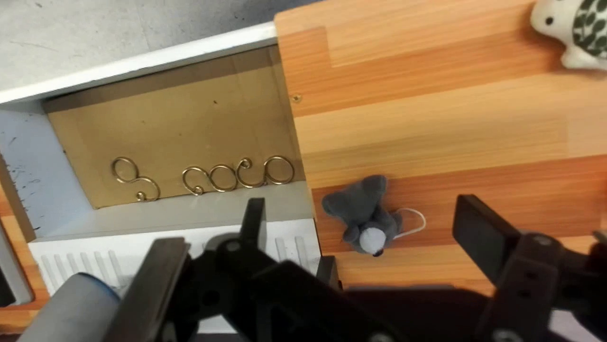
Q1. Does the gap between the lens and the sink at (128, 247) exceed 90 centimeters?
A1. no

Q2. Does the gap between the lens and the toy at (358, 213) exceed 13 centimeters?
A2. yes

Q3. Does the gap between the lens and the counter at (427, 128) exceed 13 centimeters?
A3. yes

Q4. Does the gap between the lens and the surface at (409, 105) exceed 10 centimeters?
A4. yes

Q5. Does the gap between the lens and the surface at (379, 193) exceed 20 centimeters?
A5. yes

